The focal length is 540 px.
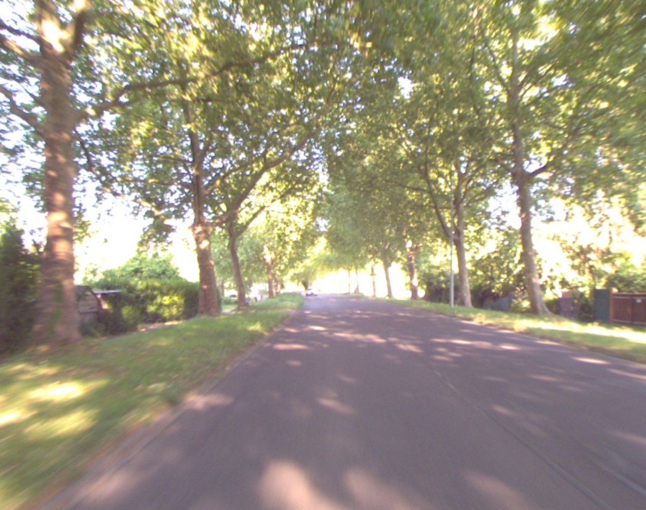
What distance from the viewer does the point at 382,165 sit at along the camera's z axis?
36862 mm

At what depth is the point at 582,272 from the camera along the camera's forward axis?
32853 millimetres

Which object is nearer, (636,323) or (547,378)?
(547,378)

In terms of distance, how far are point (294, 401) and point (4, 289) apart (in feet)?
44.8

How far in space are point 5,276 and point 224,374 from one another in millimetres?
10554

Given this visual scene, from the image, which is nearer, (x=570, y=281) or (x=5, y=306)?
(x=5, y=306)

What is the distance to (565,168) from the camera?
20.1 m

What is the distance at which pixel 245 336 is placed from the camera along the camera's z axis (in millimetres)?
15238

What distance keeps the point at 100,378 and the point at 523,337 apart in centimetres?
1148

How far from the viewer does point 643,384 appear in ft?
27.5

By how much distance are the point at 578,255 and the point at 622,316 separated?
1124cm

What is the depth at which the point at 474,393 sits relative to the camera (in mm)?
8062

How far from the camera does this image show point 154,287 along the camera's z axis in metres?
35.1

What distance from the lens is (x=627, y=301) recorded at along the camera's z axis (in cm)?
2614

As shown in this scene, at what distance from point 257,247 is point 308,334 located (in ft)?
150

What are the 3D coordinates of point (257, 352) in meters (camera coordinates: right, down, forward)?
(-1.61, 2.45, 13.48)

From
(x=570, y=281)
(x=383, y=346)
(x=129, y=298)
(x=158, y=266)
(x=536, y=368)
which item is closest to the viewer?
(x=536, y=368)

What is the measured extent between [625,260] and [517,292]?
1026 cm

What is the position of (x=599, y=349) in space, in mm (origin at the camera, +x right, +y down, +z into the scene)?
(6017, 2062, 11551)

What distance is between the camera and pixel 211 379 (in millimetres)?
9449

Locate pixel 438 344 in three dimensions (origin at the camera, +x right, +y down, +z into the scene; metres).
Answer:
(3.12, 2.44, 14.40)

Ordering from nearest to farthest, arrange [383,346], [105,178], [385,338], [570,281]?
[383,346] → [385,338] → [105,178] → [570,281]

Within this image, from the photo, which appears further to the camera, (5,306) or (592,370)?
(5,306)
